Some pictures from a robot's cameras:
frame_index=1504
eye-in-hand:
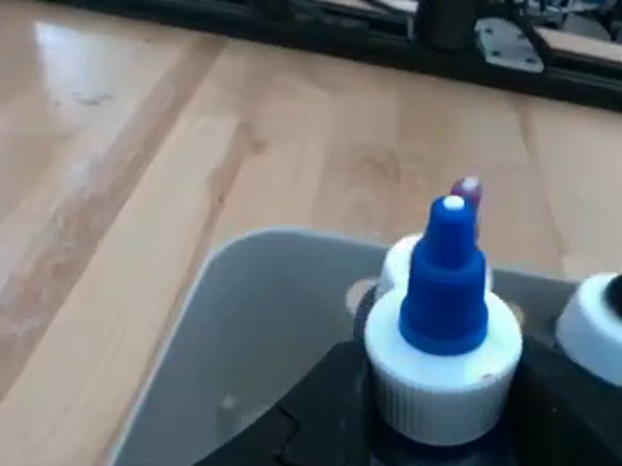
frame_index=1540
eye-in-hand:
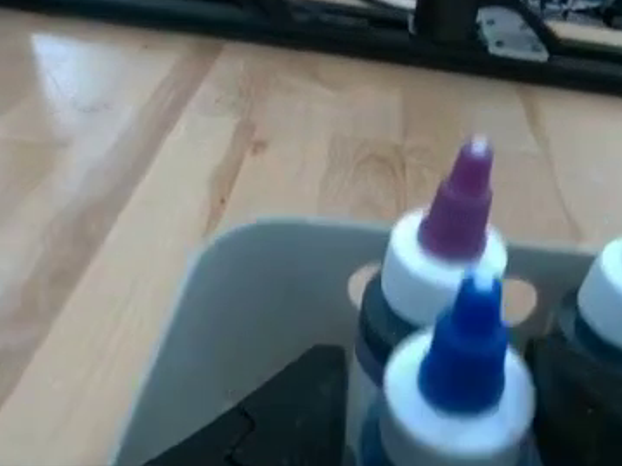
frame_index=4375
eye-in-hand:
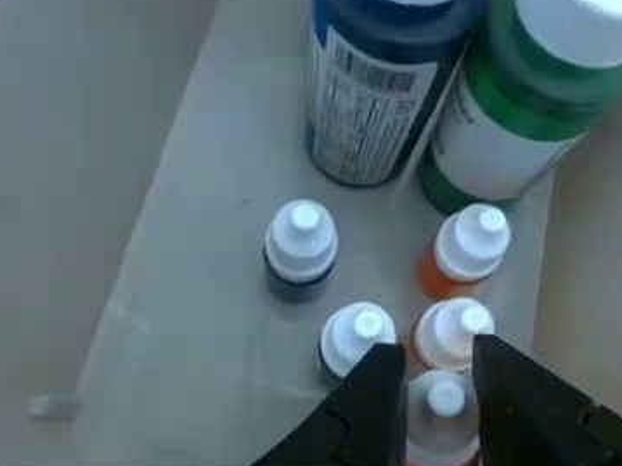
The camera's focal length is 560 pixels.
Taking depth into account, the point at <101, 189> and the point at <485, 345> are 10.5 centimeters apart.
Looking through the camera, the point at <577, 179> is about 15.8 centimeters away.
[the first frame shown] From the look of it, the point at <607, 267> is 29.7 centimeters from the camera.
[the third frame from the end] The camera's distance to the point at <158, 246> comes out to 27.7 centimeters.
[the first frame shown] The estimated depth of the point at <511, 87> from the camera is 45.8 centimeters.
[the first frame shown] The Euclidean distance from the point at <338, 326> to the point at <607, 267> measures 19.7 centimeters.
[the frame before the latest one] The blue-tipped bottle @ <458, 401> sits 8.7 centimeters from the camera.
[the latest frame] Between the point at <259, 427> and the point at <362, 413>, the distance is 9.2 centimeters.
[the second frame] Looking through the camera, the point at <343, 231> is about 15.5 centimeters away.
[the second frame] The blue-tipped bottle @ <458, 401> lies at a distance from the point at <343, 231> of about 7.5 centimeters.
